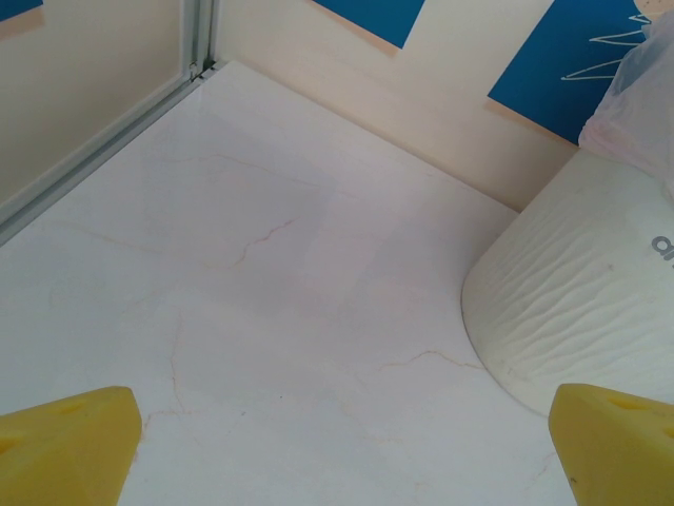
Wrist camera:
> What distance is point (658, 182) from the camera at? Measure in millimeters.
264 mm
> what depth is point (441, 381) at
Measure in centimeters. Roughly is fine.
42 cm
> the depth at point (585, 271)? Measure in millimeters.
322 mm
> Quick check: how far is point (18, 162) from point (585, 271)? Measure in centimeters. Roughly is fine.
53 cm
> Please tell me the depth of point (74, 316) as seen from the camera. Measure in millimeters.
345 mm
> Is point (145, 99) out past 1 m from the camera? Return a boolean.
false
